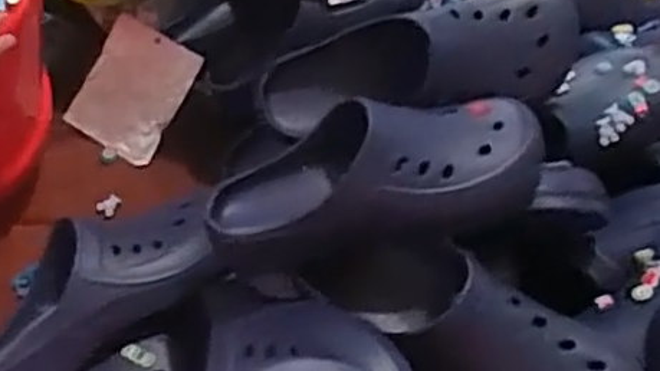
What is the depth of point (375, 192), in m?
0.722
